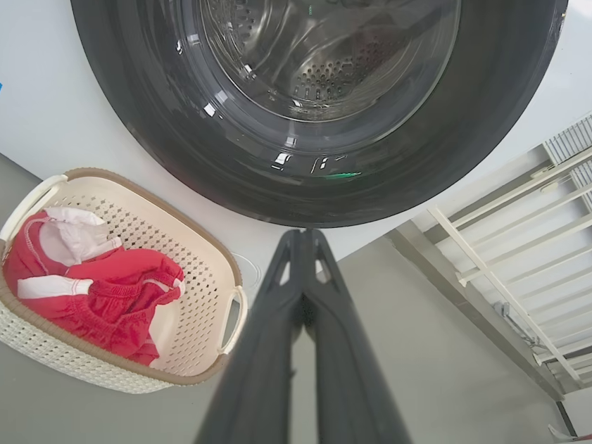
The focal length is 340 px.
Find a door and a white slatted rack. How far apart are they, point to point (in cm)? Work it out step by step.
Door: pixel (132, 106), depth ≈ 40.3 cm
White slatted rack: pixel (590, 219), depth ≈ 137.5 cm
Difference across the image ≈ 139.2 cm
Depth difference = 137.5 − 40.3 = 97.2 cm
Distance = √(difference across the image² + depth difference²) = √(139.2² + 97.2²) = 169.8 cm
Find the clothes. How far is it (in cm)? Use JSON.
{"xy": [98, 289], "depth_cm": 40.3}
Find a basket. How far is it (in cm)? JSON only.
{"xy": [62, 357], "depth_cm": 37.0}
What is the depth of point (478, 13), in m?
0.34
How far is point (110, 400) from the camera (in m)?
0.44
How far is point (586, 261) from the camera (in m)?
1.50
